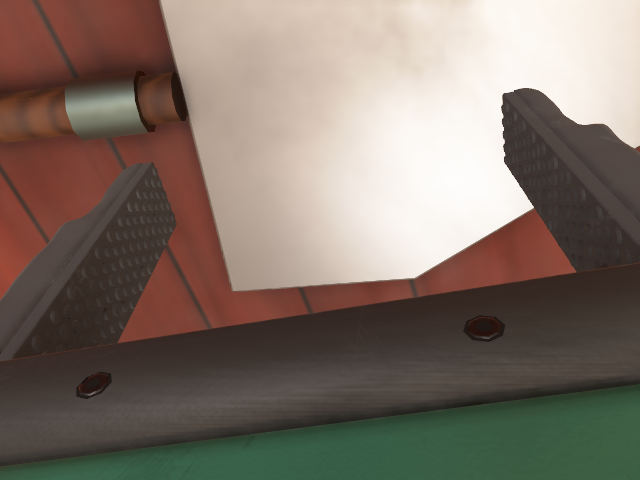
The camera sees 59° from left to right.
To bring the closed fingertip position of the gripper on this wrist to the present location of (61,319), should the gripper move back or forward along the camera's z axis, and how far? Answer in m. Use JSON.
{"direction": "back", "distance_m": 0.063}

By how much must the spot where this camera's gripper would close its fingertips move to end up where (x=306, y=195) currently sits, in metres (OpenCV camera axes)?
(-0.009, 0.003, 0.093)

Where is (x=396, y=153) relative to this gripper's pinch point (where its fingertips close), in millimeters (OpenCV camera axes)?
(33, -15, 79)

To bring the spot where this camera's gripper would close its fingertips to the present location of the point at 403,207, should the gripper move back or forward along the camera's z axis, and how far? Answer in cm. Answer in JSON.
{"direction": "forward", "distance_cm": 9.3}

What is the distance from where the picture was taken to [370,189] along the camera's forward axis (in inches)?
10.76

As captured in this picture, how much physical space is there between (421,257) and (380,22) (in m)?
0.117

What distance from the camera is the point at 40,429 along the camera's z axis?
6.9 cm

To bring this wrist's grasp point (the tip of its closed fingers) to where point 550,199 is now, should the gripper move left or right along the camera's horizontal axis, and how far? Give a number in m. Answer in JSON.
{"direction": "right", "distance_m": 0.053}

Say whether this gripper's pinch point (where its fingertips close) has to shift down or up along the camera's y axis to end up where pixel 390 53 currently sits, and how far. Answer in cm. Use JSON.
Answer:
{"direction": "up", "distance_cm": 5.4}

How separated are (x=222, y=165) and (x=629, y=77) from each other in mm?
183

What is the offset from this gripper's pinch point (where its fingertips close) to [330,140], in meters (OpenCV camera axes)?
(0.002, -0.021, 0.078)

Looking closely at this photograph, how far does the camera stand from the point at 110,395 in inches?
2.84

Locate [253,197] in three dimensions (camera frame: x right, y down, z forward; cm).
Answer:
(-3.3, -2.1, 27.9)

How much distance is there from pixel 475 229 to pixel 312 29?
0.123 m

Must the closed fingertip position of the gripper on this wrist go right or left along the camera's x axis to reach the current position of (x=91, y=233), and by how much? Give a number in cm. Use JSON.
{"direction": "left", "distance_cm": 6.1}

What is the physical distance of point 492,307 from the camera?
7.1 centimetres

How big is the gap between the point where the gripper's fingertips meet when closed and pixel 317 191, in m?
0.092

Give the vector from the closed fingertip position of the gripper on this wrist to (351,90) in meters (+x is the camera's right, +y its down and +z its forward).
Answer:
(0.011, -0.041, 0.065)

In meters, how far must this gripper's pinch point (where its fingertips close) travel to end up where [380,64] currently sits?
0.081

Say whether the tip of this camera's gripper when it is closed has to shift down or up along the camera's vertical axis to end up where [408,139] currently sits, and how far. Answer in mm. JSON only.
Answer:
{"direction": "up", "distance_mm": 21}
